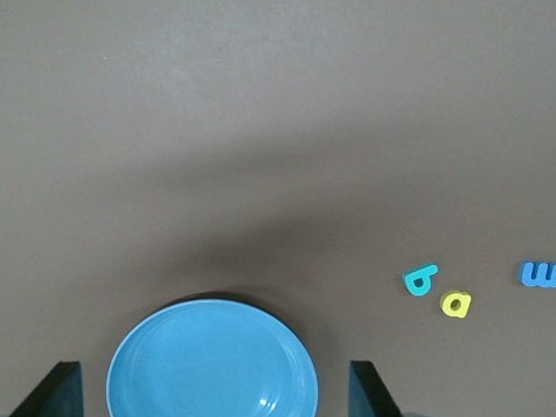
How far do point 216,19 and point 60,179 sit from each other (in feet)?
0.636

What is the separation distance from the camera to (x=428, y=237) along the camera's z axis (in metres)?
0.425

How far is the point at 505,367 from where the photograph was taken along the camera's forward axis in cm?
46.4

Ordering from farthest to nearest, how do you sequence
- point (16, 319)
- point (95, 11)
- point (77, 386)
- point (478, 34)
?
point (16, 319) → point (478, 34) → point (95, 11) → point (77, 386)

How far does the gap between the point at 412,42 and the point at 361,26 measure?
4.6 centimetres

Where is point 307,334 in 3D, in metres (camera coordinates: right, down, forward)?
(0.028, 0.121, 0.440)

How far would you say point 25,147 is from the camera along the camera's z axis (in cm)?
37.8

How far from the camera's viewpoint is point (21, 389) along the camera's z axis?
0.432 metres

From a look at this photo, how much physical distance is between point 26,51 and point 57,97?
0.044 m

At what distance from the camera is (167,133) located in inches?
15.15

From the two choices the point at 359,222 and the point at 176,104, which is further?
the point at 359,222

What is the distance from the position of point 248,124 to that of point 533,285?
0.991 ft

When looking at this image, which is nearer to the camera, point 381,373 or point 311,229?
point 311,229

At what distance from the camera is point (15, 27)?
354mm

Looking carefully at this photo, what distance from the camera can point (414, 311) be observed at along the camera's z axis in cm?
44.2

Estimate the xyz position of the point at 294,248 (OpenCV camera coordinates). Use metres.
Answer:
(0.015, 0.036, 0.418)

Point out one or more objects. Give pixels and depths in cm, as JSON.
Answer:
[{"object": "blue plate", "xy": [213, 383], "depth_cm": 44.0}]

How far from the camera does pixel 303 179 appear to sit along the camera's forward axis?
40.3cm
